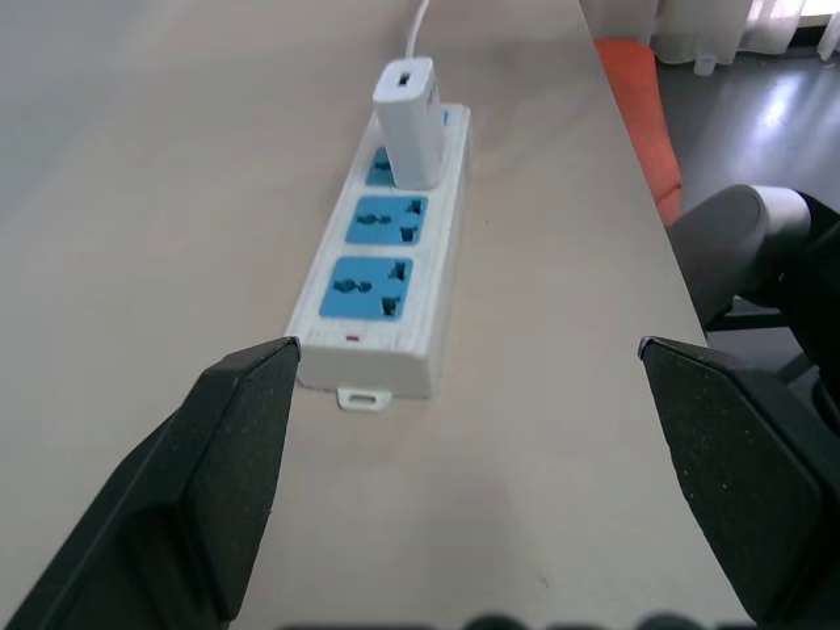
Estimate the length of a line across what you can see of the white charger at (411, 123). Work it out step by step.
Physical size ≈ 5.8 cm
Endpoints: (399, 59), (425, 189)
Size in the image = √((425 - 399)² + (189 - 59)²) = 133 px
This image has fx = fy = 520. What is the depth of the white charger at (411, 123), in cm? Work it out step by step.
Depth = focal length × physical size / size in the image = 520 × 5.8 / 133 = 22.7 cm
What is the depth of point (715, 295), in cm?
42.3
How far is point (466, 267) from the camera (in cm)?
24.8
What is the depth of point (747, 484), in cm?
7.0
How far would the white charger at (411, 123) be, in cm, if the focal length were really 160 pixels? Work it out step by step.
Depth = focal length × physical size / size in the image = 160 × 5.8 / 133 = 7.0 cm
